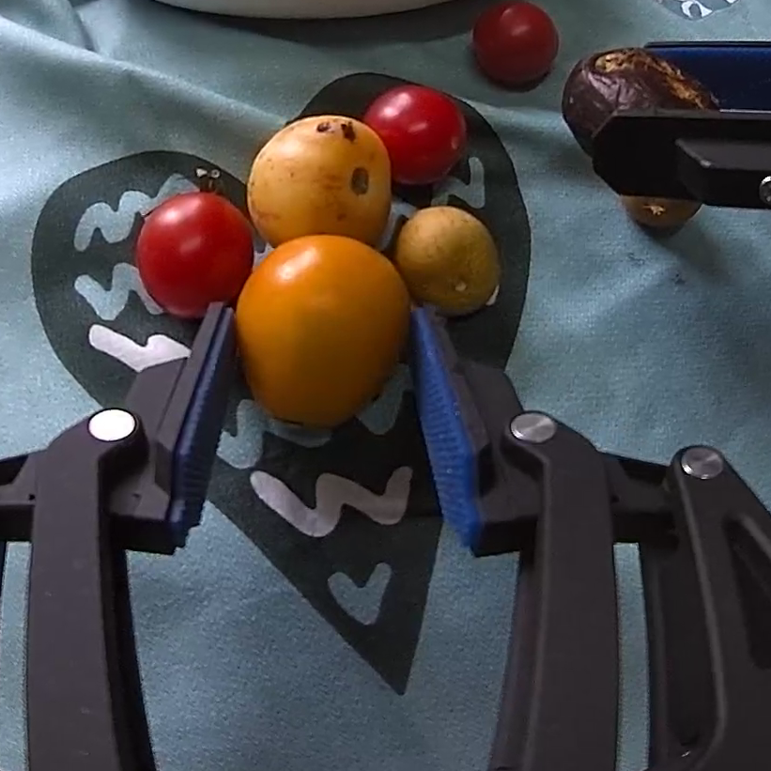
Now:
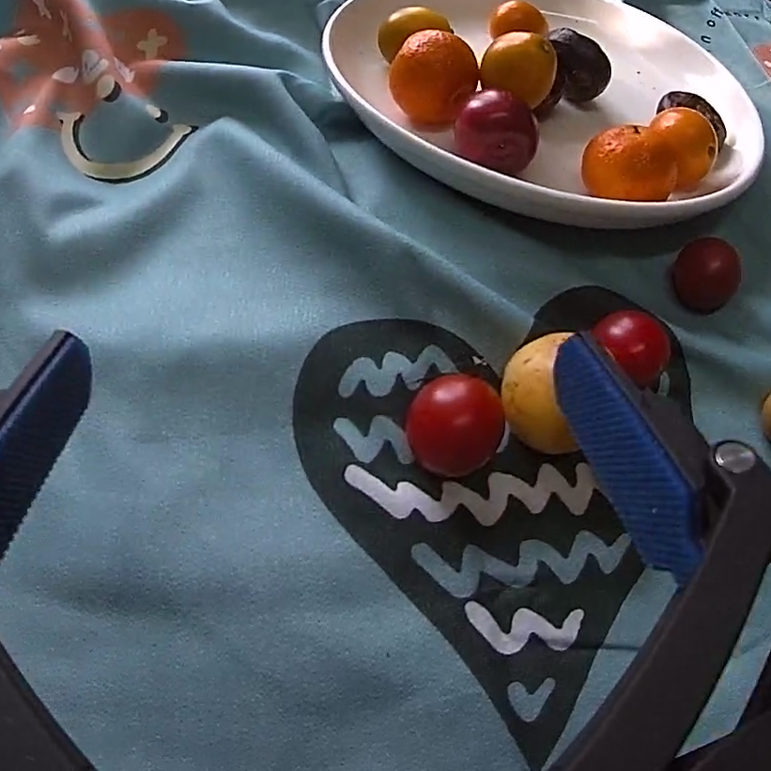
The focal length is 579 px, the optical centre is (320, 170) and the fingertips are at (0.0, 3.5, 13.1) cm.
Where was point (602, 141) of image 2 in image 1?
out of view
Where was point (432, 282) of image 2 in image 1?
[160, 103]
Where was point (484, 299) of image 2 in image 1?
[220, 108]
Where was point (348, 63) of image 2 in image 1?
out of view
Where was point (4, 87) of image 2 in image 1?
out of view
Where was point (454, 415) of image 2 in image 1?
[181, 238]
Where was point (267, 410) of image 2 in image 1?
[6, 283]
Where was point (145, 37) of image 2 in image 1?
out of view
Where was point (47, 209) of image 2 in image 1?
out of view
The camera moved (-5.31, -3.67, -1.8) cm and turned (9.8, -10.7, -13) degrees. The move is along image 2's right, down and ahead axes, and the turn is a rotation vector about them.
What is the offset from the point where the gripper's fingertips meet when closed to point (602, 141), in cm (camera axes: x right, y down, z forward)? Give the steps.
Match in image 1: out of view, so can't triangulate
Estimated depth ~ 22.9 cm
Right of the camera ~ 12.2 cm
Down from the camera ~ -1.3 cm
Offset = (right, down, depth) - fingertips = (12.2, -1.3, 22.9) - (0.0, 3.5, 13.1) = (12.2, -4.8, 9.8) cm
Between the fingers? no
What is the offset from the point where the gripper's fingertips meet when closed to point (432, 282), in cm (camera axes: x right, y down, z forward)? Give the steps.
Match in image 1: (160, 103)
Lens distortion: small
With the camera's turn undone = (160, 103) rotated by (-9.8, 10.7, 13) degrees = (279, 181)
Disparity in x = 279 - 432 = -153 px
Pixels from centre = 279 - 320 = -41 px
Depth = (focal length * move right - pixels from centre * move ahead) / disparity = (579 * (-5.31) - (-41) * (-1.8)) / (-153) = (-3074.49 - 73.8) / (-153) = -3148.29 / (-153) = 20.6 cm
Right of the camera ~ 4.1 cm
Down from the camera ~ 4.1 cm
Offset = (right, down, depth) - fingertips = (4.1, 4.1, 20.6) - (0.0, 3.5, 13.1) = (4.1, 0.6, 7.5) cm
Between the fingers? no
